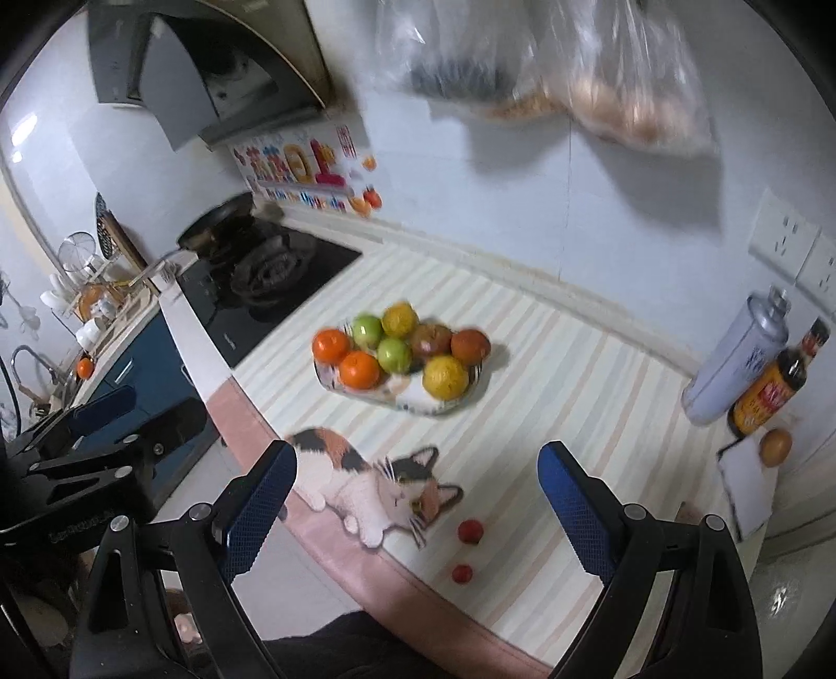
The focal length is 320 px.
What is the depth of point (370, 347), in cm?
51.9
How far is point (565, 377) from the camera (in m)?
0.46
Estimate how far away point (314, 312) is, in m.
0.65
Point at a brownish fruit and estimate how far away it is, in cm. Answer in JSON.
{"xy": [468, 345], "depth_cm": 43.3}
